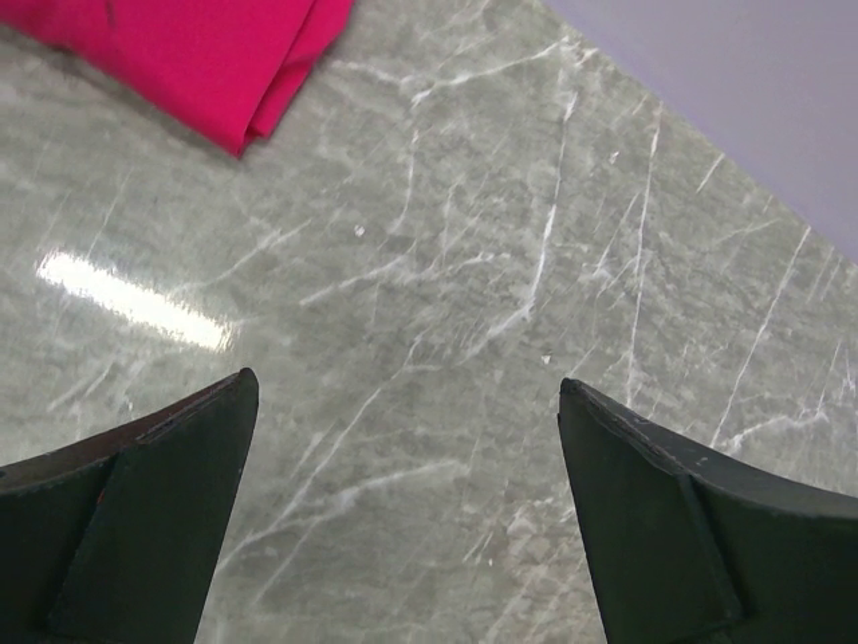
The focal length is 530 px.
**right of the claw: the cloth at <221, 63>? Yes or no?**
no

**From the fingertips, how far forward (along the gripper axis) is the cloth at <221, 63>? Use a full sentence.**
The approach-axis offset between the TCP and the cloth at <221, 63> is 8.8 in.

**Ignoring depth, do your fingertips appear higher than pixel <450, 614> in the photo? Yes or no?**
Yes.

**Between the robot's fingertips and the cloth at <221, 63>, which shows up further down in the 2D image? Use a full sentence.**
In the 2D image, the robot's fingertips appear further down.

